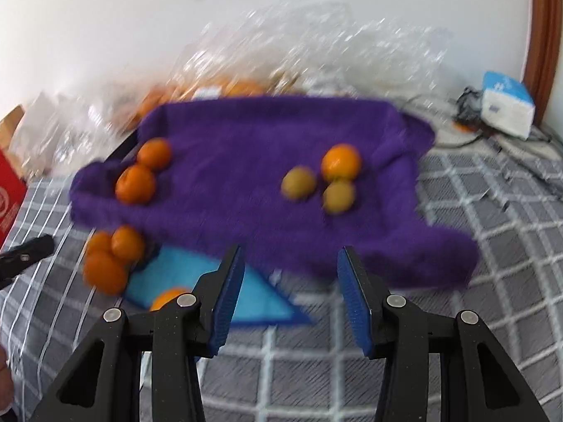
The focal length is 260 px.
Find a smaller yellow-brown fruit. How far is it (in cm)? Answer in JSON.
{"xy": [298, 184], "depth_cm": 20.7}
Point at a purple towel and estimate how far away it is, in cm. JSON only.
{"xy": [217, 197], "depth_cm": 23.0}
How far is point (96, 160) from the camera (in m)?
0.240
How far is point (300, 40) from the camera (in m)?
0.350
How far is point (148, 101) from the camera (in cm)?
36.2
